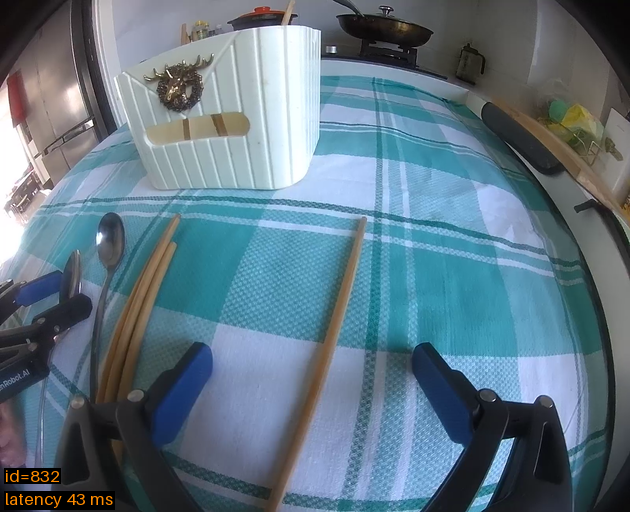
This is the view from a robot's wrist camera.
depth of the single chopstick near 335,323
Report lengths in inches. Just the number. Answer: 4.7
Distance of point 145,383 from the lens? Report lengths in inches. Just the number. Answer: 3.8
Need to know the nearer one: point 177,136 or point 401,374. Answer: point 401,374
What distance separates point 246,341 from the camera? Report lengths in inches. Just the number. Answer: 4.5
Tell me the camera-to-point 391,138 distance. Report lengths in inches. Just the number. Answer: 9.4
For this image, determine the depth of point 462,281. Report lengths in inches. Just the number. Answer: 5.2
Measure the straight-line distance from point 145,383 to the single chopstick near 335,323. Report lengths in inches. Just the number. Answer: 4.3
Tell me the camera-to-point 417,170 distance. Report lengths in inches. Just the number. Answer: 7.8
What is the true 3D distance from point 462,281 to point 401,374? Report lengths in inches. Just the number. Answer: 2.9
